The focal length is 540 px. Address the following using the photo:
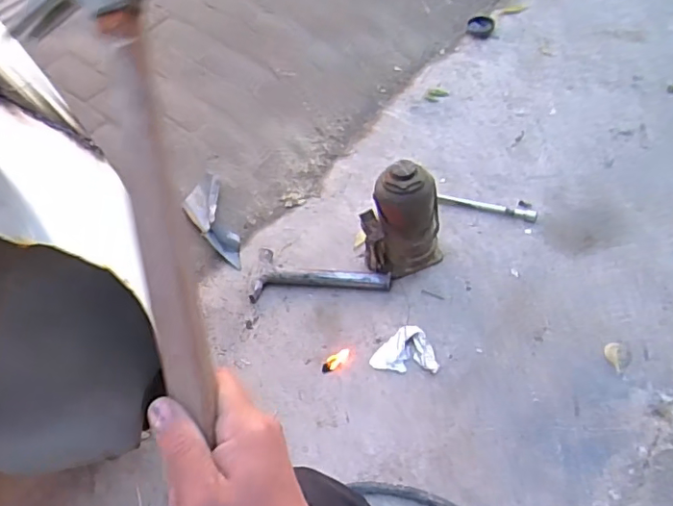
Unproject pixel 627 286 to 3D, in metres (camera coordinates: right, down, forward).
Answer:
(0.534, 0.061, 1.008)

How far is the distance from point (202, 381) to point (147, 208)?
11.5cm

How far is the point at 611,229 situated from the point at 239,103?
93.9cm

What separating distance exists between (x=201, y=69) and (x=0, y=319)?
1046 millimetres

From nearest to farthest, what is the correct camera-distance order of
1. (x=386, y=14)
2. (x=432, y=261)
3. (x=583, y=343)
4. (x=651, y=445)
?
(x=651, y=445) < (x=583, y=343) < (x=432, y=261) < (x=386, y=14)

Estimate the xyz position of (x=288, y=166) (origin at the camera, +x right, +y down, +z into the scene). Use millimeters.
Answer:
(-117, -210, 1323)

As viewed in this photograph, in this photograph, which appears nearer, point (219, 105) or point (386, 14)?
point (219, 105)

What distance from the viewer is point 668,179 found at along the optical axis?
1156 millimetres

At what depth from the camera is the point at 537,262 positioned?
1080mm

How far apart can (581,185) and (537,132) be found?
20.5cm

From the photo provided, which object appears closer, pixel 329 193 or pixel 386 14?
pixel 329 193

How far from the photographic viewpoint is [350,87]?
4.849ft

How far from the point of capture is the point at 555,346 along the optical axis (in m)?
0.963

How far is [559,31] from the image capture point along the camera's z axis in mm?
1534

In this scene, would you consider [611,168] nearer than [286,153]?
Yes

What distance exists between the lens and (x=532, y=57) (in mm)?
1493

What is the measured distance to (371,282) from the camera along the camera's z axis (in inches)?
41.60

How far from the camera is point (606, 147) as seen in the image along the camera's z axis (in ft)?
4.105

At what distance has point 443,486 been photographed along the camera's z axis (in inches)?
32.53

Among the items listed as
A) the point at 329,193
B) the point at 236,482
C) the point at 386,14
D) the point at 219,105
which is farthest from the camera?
the point at 386,14

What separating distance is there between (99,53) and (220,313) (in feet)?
2.844

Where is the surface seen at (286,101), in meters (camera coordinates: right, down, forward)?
(-0.135, -0.403, 1.446)

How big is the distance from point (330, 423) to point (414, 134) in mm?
764
